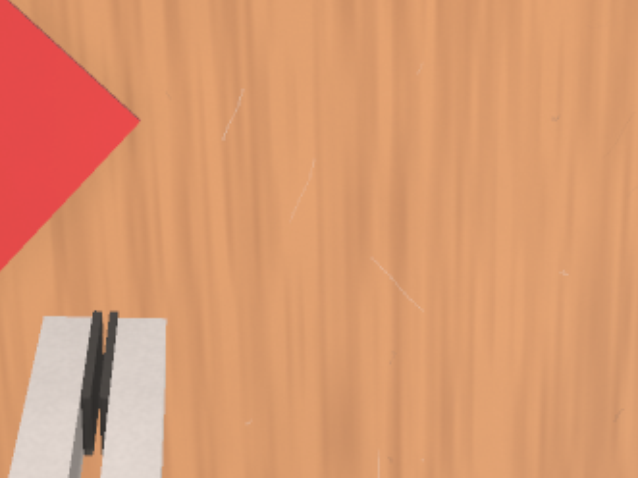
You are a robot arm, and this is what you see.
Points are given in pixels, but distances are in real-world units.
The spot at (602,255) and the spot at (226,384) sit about 92 mm from each other.
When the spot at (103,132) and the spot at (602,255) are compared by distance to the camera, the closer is the spot at (103,132).
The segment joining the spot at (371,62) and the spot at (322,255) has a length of 45 mm.
